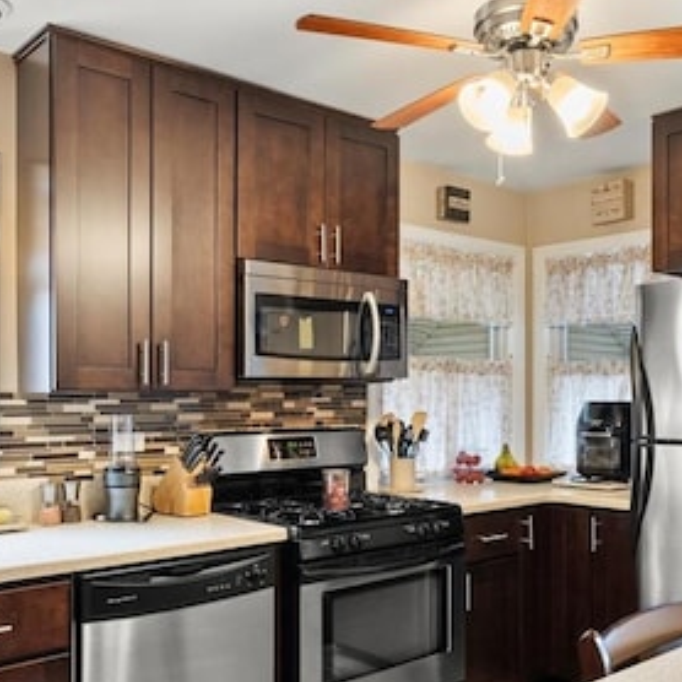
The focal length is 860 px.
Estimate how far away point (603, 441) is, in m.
3.963
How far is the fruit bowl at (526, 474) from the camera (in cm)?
403.5
